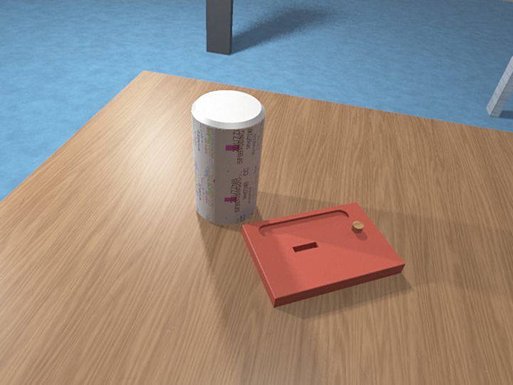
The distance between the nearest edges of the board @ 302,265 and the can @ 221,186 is 1.2 cm.
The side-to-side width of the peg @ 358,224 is 1.1 cm.
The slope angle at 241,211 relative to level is 90 deg.
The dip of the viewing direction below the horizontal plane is 41 deg.
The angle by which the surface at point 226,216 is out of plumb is 0 deg.
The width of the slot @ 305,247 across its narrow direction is 0.7 cm.
